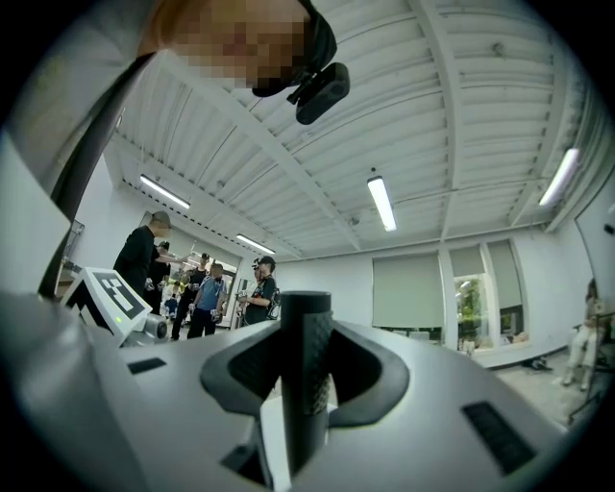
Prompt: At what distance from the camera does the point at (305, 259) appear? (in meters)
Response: 4.570

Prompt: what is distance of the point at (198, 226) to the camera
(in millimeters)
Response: 3780

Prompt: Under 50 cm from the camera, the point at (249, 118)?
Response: No

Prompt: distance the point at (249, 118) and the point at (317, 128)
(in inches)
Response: 29.1

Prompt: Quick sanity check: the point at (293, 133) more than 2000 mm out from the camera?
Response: No

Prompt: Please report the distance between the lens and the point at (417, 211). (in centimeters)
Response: 219.2

